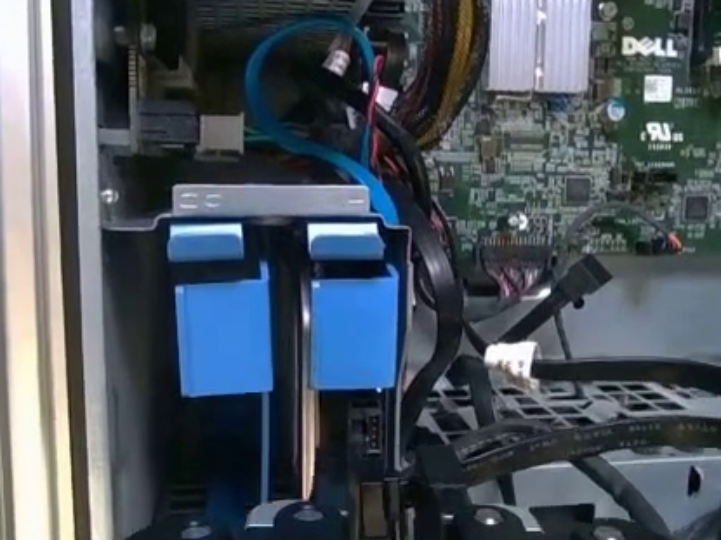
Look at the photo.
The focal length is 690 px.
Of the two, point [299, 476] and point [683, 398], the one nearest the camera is point [299, 476].
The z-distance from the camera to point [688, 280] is 0.335 metres.
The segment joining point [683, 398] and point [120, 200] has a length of 0.254 metres.
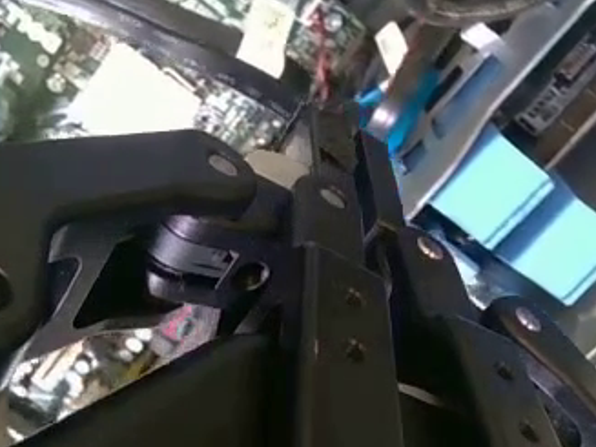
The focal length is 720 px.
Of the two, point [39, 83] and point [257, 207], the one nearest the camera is point [257, 207].
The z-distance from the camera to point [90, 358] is 0.379 metres.
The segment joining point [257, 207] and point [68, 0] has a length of 0.094 metres.
